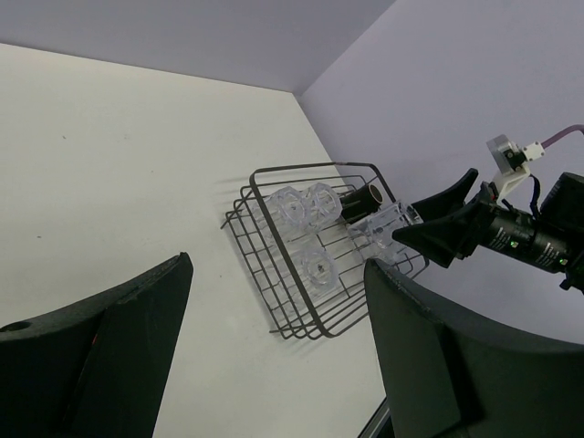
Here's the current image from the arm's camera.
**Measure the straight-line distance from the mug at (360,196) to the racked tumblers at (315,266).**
Just about 29.8 cm.

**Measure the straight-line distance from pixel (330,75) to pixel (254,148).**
Just about 35.9 cm.

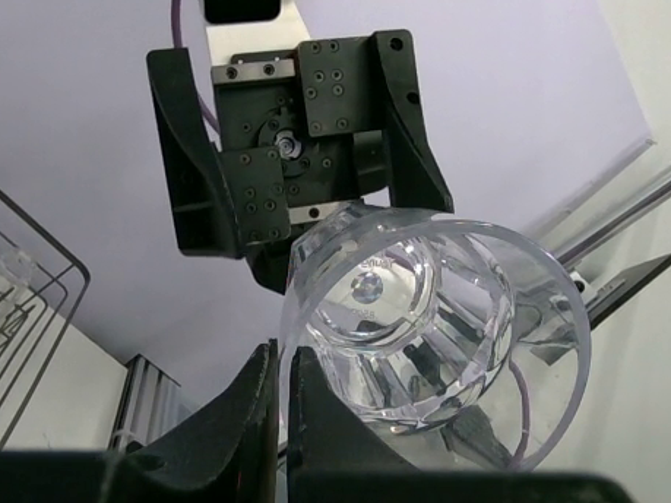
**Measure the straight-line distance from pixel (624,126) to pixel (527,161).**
Just about 16.2 cm.

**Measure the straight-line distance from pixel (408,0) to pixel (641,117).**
Just about 41.8 cm.

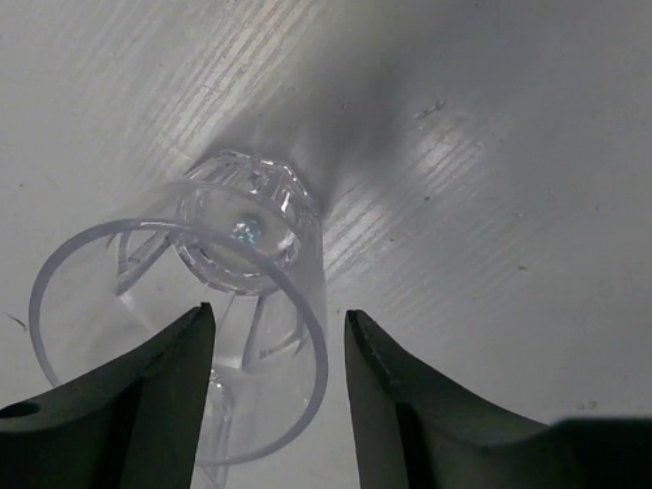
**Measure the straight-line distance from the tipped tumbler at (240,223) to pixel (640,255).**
Just about 16.5 cm.

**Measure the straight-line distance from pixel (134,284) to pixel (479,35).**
Just about 17.9 cm.

